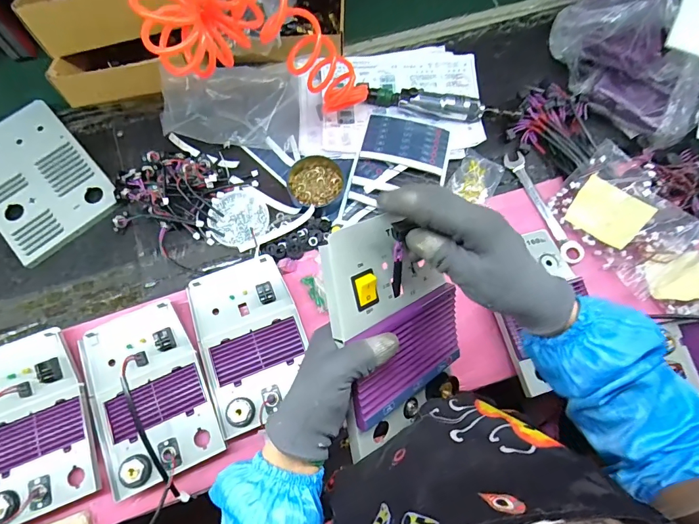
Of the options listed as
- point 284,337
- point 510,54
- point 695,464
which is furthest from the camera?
point 510,54

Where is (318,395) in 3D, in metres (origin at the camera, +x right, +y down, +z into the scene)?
(-0.024, 0.106, 0.313)

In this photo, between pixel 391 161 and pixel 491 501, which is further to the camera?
pixel 391 161

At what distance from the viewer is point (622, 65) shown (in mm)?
697

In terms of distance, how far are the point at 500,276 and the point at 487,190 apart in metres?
0.42

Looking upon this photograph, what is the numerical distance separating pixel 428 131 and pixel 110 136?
0.58 meters

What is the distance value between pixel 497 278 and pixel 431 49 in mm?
653

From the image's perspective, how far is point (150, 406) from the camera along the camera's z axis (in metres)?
0.56

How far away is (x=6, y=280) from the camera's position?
2.083 feet

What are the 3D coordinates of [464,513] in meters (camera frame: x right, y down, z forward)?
(0.068, 0.149, 0.234)

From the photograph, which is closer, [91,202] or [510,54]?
[91,202]

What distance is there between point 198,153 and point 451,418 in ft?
1.92

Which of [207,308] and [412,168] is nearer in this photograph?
[207,308]

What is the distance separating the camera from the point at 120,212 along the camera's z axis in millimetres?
660

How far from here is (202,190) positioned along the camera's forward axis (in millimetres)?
660

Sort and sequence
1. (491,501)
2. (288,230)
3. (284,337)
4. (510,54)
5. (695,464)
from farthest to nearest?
(510,54), (288,230), (284,337), (695,464), (491,501)

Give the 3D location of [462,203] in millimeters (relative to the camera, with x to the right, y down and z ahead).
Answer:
(90, -46, 315)

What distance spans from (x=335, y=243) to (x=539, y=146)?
1.836 ft

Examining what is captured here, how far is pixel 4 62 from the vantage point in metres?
0.79

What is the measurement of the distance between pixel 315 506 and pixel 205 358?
1.033 feet

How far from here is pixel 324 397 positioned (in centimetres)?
31.5

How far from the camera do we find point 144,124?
72.5 centimetres

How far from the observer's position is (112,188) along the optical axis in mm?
668
